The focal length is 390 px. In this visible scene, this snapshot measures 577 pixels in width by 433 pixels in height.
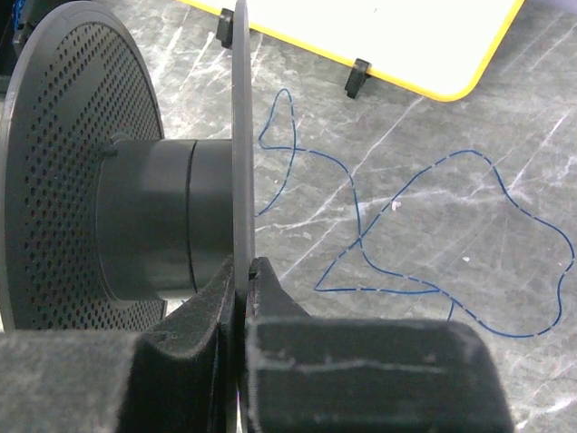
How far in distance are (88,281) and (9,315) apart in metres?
0.044

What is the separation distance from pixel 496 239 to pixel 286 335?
0.375 m

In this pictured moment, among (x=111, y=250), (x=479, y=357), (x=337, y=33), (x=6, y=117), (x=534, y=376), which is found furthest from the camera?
(x=337, y=33)

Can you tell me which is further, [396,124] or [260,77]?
[260,77]

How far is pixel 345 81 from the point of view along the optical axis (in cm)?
40.9

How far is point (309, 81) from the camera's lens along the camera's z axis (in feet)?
1.354

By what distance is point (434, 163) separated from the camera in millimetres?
350

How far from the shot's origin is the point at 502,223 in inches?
14.26

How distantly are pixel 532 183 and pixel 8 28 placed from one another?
61.2 cm

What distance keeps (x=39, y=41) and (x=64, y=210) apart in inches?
2.15

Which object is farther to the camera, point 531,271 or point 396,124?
point 396,124

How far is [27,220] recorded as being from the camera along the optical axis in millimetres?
110

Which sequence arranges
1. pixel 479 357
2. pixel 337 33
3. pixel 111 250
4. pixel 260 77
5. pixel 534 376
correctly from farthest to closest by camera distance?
pixel 260 77, pixel 337 33, pixel 534 376, pixel 111 250, pixel 479 357

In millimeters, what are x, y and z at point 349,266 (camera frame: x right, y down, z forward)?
(55, 46, 366)

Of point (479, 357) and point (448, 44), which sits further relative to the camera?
point (448, 44)

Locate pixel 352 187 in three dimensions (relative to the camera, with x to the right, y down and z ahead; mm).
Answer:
(59, -27, 376)

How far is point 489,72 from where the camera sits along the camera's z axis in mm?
396

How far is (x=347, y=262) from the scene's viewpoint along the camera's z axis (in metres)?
0.366

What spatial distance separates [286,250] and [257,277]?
26.1 centimetres

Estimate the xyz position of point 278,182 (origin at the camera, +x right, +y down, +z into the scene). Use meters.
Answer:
(-0.011, -0.033, 0.390)

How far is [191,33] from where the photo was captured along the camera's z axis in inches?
17.35

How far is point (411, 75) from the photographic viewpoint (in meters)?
0.364

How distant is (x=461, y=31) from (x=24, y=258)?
0.349 m
